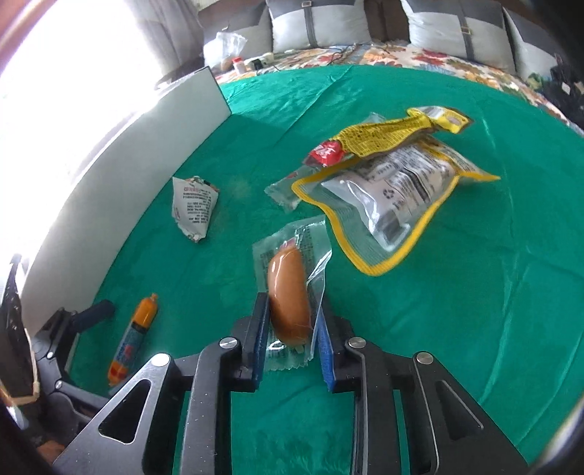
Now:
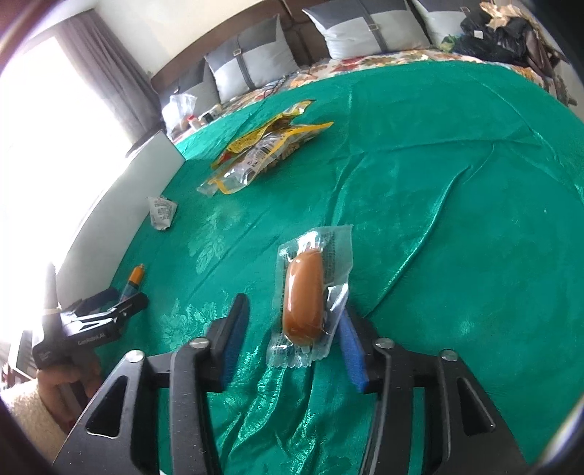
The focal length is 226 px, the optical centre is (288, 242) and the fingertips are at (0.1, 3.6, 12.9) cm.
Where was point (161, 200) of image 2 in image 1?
[195, 186]
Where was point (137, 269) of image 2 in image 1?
[146, 303]
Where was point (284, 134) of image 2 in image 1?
[444, 164]
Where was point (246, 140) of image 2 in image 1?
[371, 136]
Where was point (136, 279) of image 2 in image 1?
[144, 320]
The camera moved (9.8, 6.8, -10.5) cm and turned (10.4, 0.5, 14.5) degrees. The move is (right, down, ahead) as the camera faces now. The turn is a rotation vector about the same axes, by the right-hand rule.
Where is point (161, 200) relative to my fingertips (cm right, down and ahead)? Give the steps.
In image 1: (195, 186)
Lens distortion: too large to triangulate
Depth ≈ 28.9 cm
Right of the camera ≈ -18.6 cm
Down from the camera ≈ -6.3 cm
From the fingertips = (right, down, depth) − fingertips = (-18.6, -6.3, 28.9) − (0.1, 3.6, 12.9) = (-18.7, -9.9, 16.0) cm
Between the fingers? no
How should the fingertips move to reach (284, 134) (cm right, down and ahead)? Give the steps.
In image 1: (444, 164)
Lens distortion: too large to triangulate
Depth ≈ 24.4 cm
Right of the camera ≈ -0.5 cm
Down from the camera ≈ -12.7 cm
From the fingertips = (right, down, depth) − fingertips = (-0.5, -12.7, 24.4) − (0.1, 3.6, 12.9) = (-0.6, -16.3, 11.5) cm
Between the fingers? no
